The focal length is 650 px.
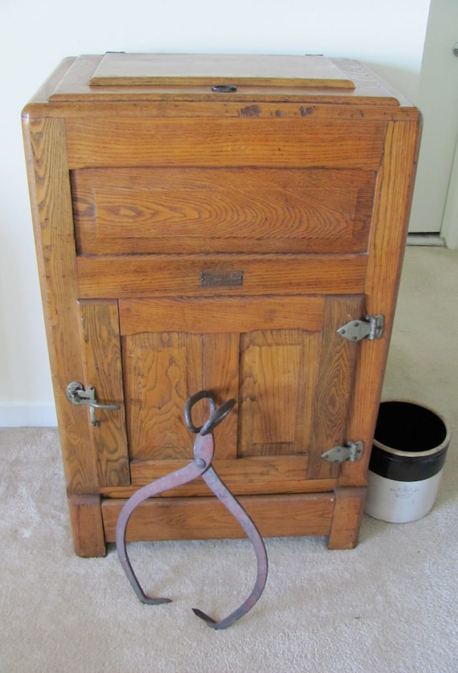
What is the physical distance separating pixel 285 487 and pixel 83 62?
0.95m

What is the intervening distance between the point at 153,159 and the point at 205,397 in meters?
0.43

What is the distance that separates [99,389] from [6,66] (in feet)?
2.45

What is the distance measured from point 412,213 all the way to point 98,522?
2.29 m

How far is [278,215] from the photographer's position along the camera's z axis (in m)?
1.10

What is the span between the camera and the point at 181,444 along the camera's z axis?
4.27ft

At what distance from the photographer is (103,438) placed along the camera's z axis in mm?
1270

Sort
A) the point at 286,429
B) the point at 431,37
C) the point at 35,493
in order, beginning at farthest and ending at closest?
the point at 431,37, the point at 35,493, the point at 286,429

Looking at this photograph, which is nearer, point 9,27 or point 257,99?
point 257,99

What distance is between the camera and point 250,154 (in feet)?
3.45

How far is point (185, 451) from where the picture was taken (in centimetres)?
131

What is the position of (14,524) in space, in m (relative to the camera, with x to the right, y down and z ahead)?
(-0.50, 0.43, 1.49)

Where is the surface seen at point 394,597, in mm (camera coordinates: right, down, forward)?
(343, 541, 1340)

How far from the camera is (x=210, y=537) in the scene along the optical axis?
141 cm

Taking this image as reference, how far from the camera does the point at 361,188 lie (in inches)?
43.2

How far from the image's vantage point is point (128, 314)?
45.6 inches

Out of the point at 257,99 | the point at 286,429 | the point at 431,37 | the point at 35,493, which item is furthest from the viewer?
the point at 431,37

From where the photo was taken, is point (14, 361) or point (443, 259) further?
point (443, 259)

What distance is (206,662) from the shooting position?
1203 millimetres

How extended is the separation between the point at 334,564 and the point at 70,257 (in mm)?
863

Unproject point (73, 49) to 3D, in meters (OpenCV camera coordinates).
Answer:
(-0.33, -0.62, 1.39)

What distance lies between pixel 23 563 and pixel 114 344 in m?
0.57

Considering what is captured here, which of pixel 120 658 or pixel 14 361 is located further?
pixel 14 361
